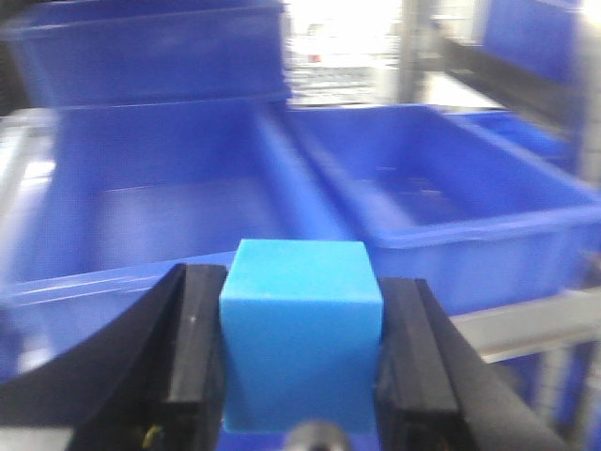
**between the blue block at pixel (302, 319) and pixel (482, 382) which is further from camera**
The blue block at pixel (302, 319).

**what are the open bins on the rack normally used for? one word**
storage

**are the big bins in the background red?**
no, they're blue

**Is pixel (115, 306) set back farther from the camera than the point at pixel (441, 215)? Write 1 for yes and 0 for no.**
0

**What's the range from the camera to pixel (496, 406) (m)?**
0.072m.

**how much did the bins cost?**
can't tell from the photo

